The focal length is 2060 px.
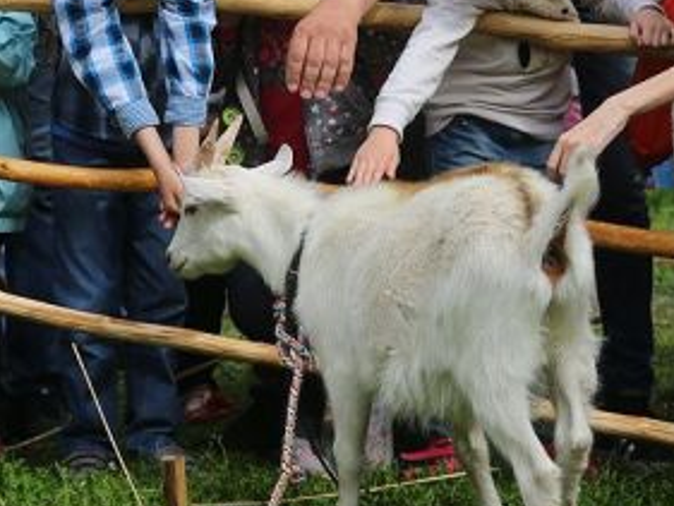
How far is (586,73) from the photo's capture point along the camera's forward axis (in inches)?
244

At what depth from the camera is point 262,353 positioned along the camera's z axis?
585 cm

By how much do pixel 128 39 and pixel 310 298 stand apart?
1.25 metres

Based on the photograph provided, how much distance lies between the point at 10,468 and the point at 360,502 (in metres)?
1.04

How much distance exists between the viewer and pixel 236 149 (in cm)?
616

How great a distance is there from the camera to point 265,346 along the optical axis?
5.89m

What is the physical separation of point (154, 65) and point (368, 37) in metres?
0.65

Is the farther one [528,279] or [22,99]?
[22,99]

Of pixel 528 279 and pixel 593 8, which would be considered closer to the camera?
pixel 528 279

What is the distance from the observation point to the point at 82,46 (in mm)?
5815

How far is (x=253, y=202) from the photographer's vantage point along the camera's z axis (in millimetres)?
5299

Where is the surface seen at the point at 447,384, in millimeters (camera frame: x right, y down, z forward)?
(256, 307, 4836)

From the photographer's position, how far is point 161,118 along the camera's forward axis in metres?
5.98

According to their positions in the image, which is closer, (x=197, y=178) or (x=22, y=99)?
(x=197, y=178)

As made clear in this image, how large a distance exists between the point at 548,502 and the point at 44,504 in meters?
1.54

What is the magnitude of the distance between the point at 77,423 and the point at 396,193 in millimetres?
1550

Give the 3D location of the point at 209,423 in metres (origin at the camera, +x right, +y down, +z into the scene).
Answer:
(-0.43, 0.58, 7.00)

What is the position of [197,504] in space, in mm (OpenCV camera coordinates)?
(-372, 673, 5524)

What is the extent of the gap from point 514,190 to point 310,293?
0.69m

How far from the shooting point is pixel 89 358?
6129 mm

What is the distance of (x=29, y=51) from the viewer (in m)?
6.11
